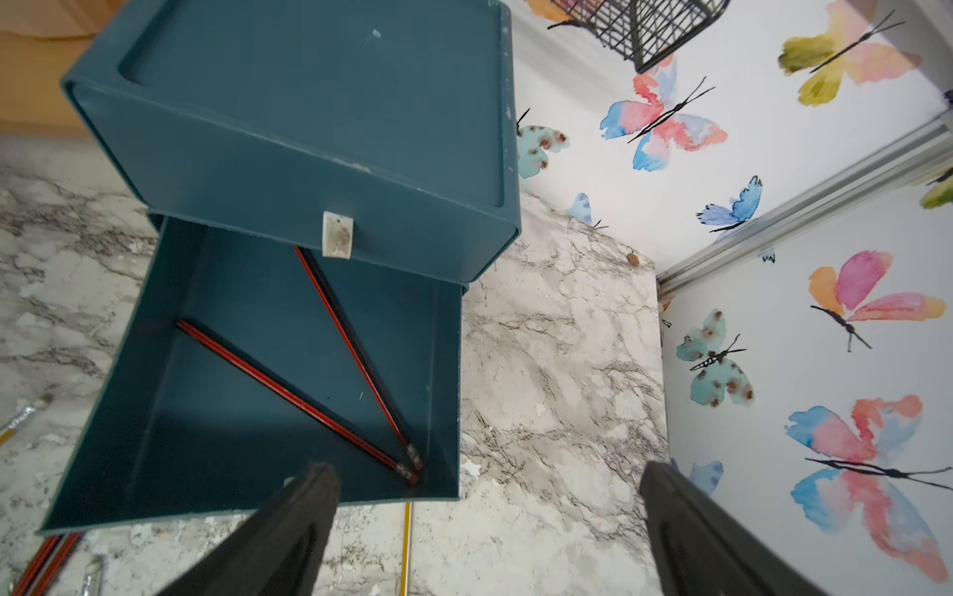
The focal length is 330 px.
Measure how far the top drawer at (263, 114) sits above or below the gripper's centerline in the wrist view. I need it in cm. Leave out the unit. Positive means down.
-8.9
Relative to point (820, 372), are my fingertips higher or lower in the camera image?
lower
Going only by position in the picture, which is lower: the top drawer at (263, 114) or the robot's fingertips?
the robot's fingertips
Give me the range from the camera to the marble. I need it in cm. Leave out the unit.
44.6
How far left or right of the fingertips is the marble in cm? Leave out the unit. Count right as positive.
10.7
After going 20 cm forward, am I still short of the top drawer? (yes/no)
no
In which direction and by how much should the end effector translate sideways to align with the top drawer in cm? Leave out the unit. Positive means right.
-9.3
